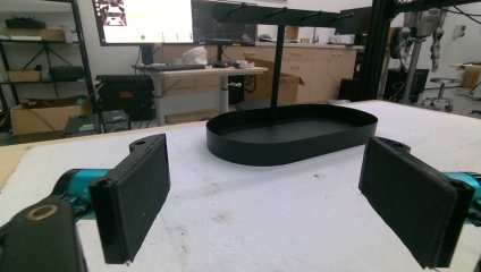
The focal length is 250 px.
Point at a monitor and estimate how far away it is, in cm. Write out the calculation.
Position in the image: (135, 22)
Edge pixels: (96, 23), (190, 20)
Apparent size = √((190 − 96)² + (23 − 20)²) = 94 px
Real size ≈ 51.4 cm
Distance = focal length × real size / apparent size = 250 × 51.4 / 94 = 136.7 cm
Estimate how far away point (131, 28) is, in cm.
139.0
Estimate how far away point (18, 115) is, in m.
1.94
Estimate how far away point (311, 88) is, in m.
2.78
